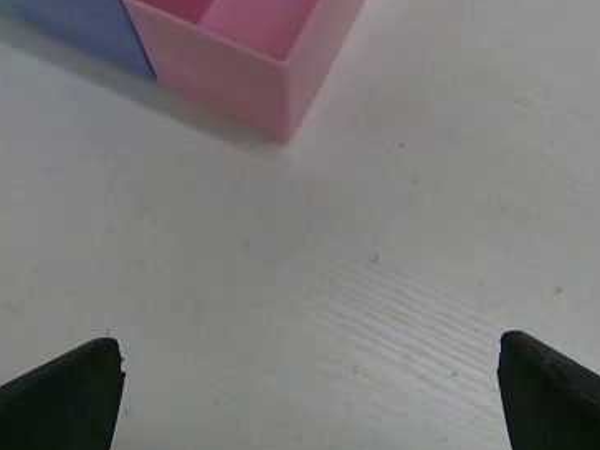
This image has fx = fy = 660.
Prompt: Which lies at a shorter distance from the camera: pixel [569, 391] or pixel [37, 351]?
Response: pixel [569, 391]

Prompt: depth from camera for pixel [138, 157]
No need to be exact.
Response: 321 millimeters

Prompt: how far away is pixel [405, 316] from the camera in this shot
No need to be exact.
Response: 297 millimeters

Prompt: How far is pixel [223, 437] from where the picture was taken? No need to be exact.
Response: 282 millimeters

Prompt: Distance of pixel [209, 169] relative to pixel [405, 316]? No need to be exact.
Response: 117 millimeters

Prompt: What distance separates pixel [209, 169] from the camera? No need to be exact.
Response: 319 millimeters

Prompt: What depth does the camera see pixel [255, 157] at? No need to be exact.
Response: 321 millimeters

